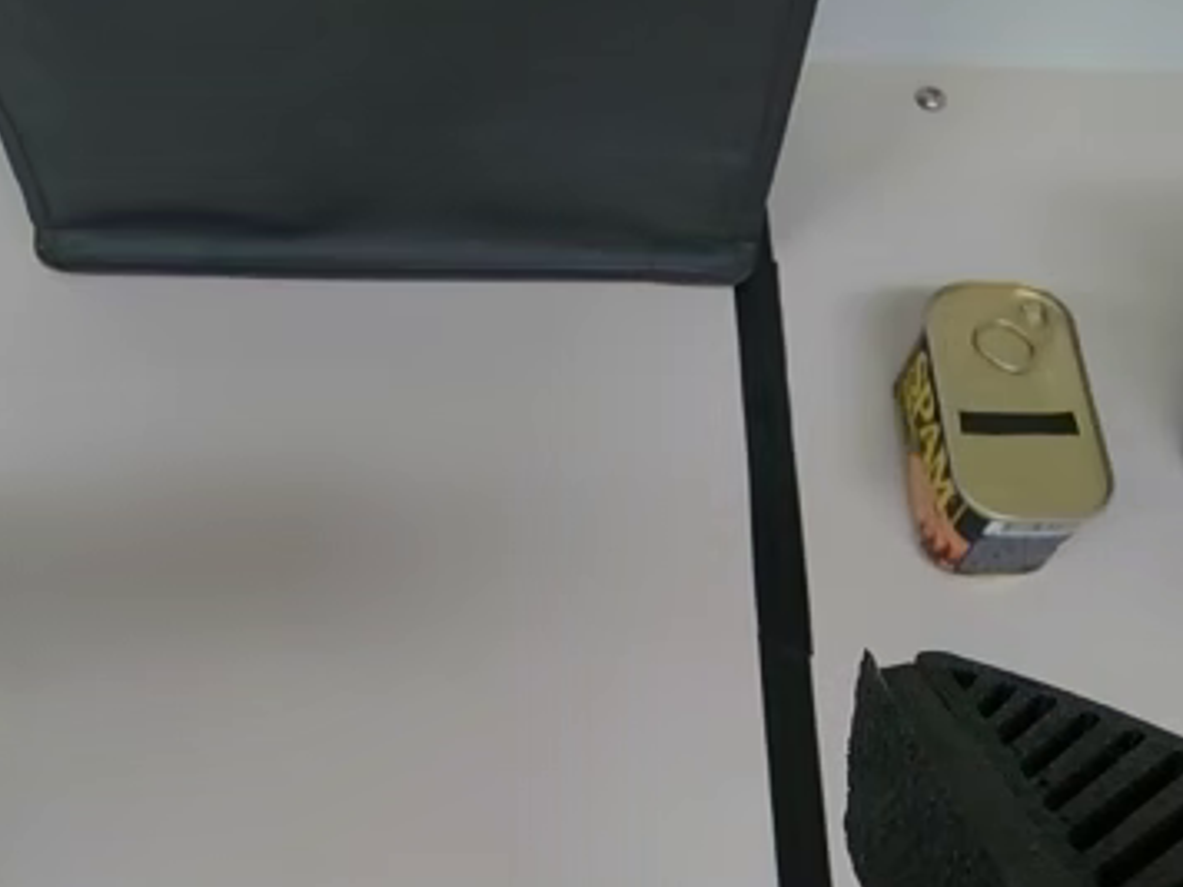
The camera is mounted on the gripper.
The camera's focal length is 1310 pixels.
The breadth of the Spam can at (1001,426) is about 6.4 cm.
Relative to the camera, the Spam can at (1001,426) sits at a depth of 46.4 cm.
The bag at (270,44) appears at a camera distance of 44.8 cm.
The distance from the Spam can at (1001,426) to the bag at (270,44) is 28.9 cm.
